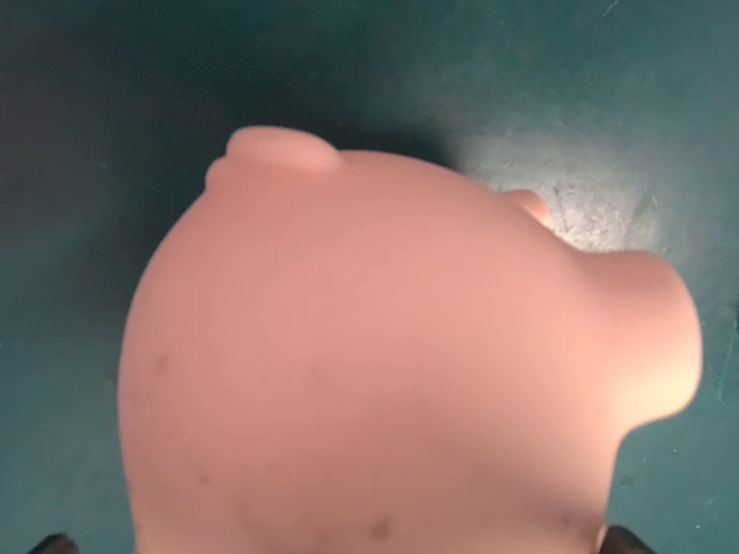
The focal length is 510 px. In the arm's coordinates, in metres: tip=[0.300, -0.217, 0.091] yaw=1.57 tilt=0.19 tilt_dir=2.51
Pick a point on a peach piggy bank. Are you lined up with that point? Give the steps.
Peach piggy bank: at (389, 381)
Spot straight below the gripper: (334, 520)
Offset right in the picture ≈ 0.009 m
Offset up in the picture ≈ 0.031 m
Picture right, in the arm's axes = (cos(yaw), sin(yaw)) = (cos(1.57), sin(1.57)) = (0.001, 1.000)
Picture up, in the arm's axes = (-sin(yaw), cos(yaw)) = (-1.000, 0.001)
Move = offset right × picture right + offset up × picture up = 0.009 × (0.001, 1.000) + 0.031 × (-1.000, 0.001) = (-0.031, 0.009) m
Target = tip + move = (0.300, -0.217) + (-0.031, 0.009) = (0.269, -0.208) m
Distance to move = √((-0.031)² + 0.009²) = 0.032 m
Lined up (within 0.02 m)? 0.032 ≥ 0.02, so no
